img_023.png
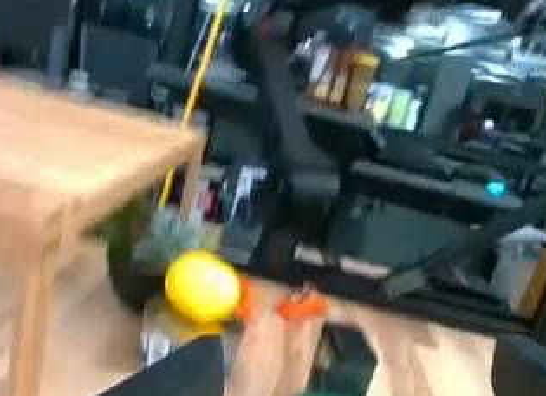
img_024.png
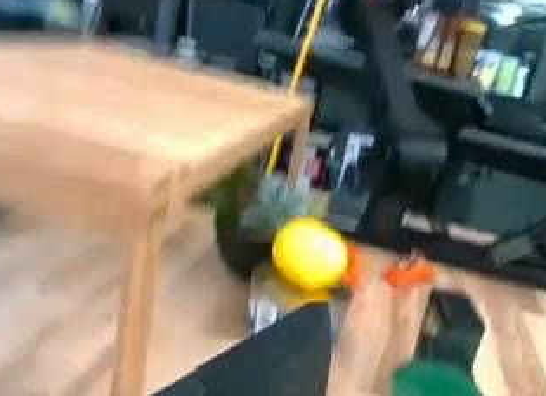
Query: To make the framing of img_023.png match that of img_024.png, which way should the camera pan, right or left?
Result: Left
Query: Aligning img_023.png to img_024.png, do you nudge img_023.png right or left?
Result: Right
